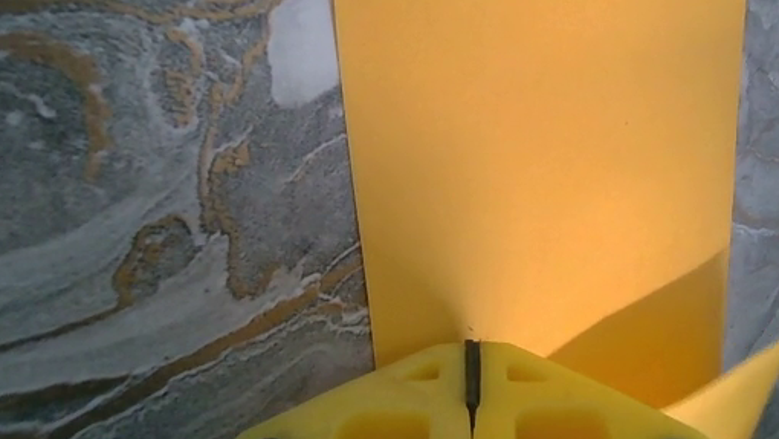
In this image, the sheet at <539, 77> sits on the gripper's right.
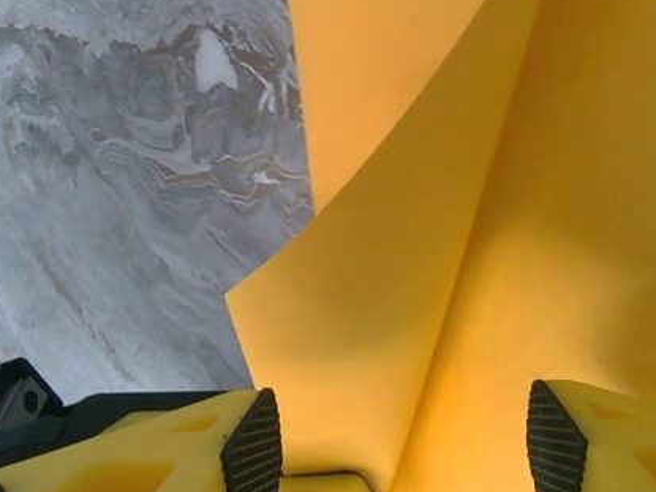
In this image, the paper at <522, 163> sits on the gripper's right.
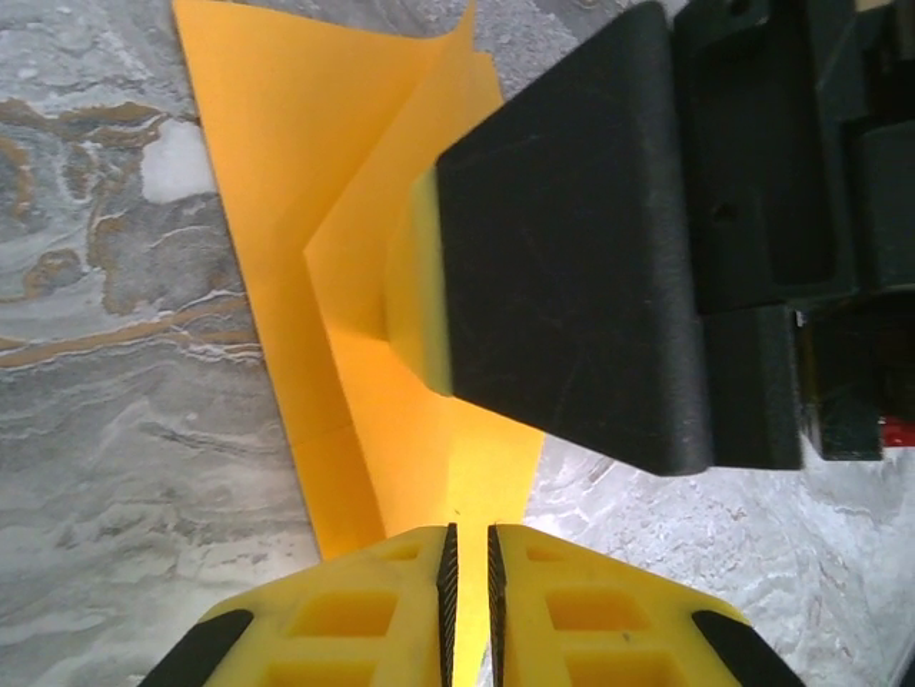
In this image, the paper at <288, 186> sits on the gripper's left.
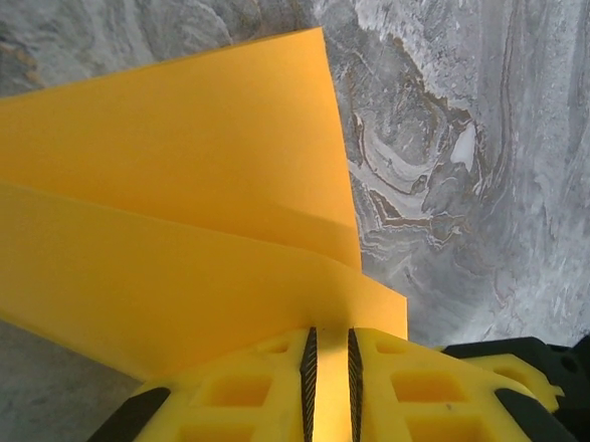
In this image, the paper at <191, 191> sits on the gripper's left.
